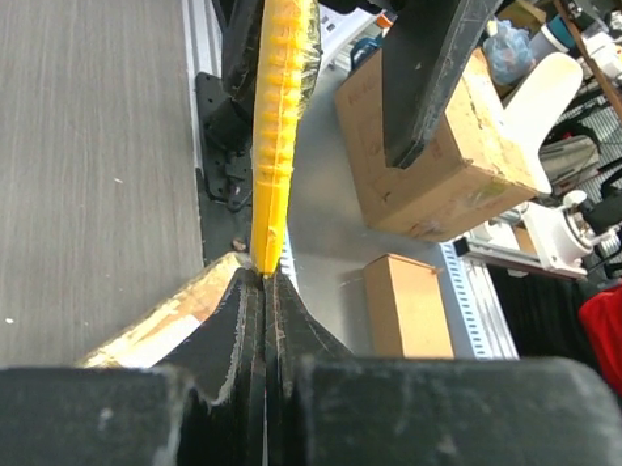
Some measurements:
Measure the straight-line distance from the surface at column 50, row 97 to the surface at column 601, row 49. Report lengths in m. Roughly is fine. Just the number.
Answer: 2.92
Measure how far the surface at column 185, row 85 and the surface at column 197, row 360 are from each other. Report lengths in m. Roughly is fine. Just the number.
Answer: 0.64
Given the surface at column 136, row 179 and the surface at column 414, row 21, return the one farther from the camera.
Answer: surface at column 136, row 179
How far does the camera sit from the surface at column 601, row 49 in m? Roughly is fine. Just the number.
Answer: 2.71
